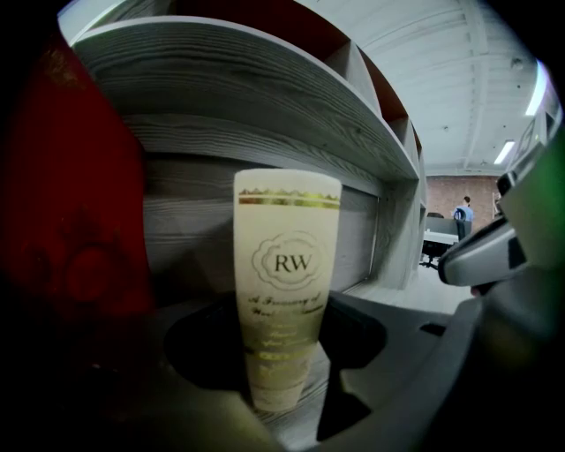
Distance between point (x=222, y=183) and point (x=193, y=265) please
(1) 21.5 centimeters (2) 11.4 centimeters (3) 40.7 centimeters (4) 6.0 centimeters
2
If I'm looking through this camera, how far away is point (x=307, y=132)?
(1) 3.0 centimeters (2) 5.3 centimeters (3) 9.4 centimeters (4) 16.6 centimeters
4
From where the camera sits, does point (x=241, y=134) lie nearer than point (x=252, y=167)?
(1) Yes (2) No
1
What is the depth value of point (x=172, y=138)?
(1) 10.9 centimeters (2) 17.2 centimeters
1
Out of point (x=193, y=265) and point (x=183, y=162), which is closer in?
(1) point (x=193, y=265) (2) point (x=183, y=162)
2
Q: distance between point (x=183, y=162) and point (x=252, y=167)?
(1) 9.1 centimeters (2) 18.3 centimeters
1
